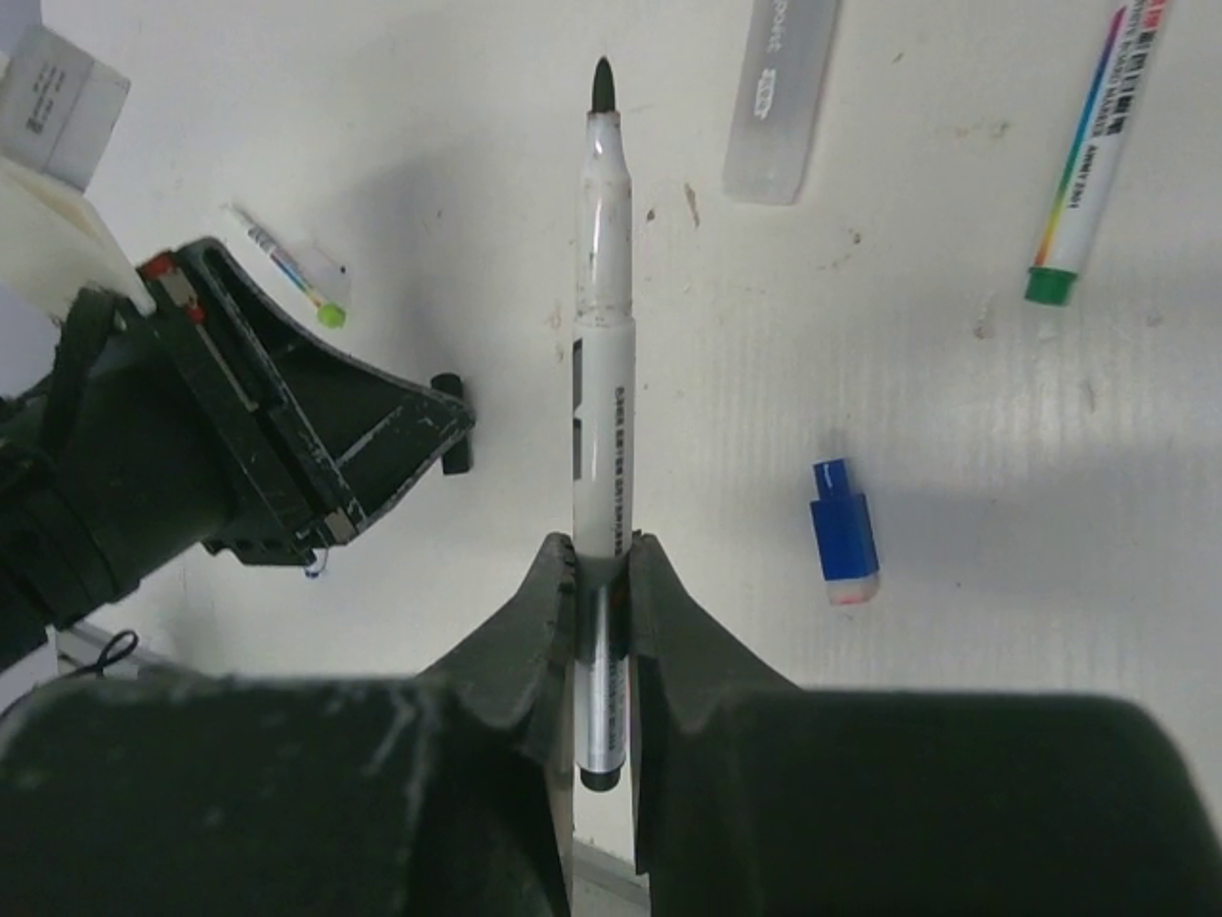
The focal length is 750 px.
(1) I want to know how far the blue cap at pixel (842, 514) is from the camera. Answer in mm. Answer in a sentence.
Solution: The blue cap at pixel (842, 514) is at a depth of 204 millimetres.
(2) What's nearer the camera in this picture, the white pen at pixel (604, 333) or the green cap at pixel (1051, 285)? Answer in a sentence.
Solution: Of the white pen at pixel (604, 333) and the green cap at pixel (1051, 285), the camera is closer to the white pen.
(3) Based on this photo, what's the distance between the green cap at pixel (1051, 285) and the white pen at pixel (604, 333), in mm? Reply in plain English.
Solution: Straight-line distance, the green cap at pixel (1051, 285) to the white pen at pixel (604, 333): 123 millimetres.
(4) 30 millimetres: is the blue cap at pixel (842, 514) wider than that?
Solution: No.
